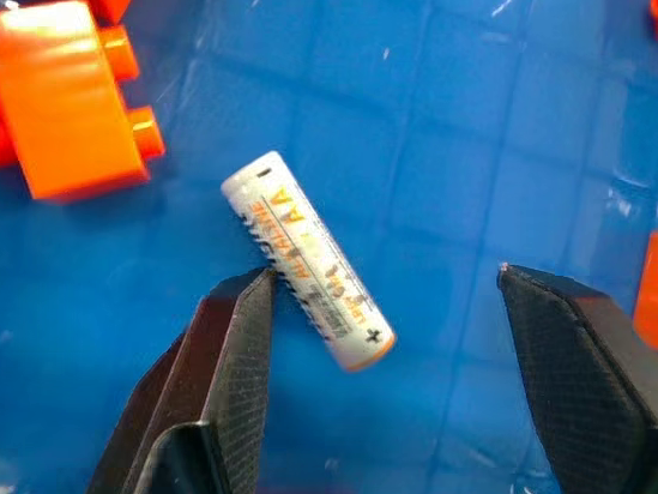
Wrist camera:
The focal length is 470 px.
how far away is point column 402, row 393 from the camera in this shot
[A] 12.8 centimeters [B] 7.1 centimeters [C] 23.0 centimeters

A

How far away from the viewer does point column 547, row 409 sit?
[A] 3.9 centimeters [B] 8.0 centimeters

B

Compare point column 357, row 216 with point column 587, row 97: which one is closer to the camera?
[A] point column 357, row 216 [B] point column 587, row 97

A

Is it more than 20 centimeters from the camera to point column 637, row 49?
[A] Yes [B] No

B

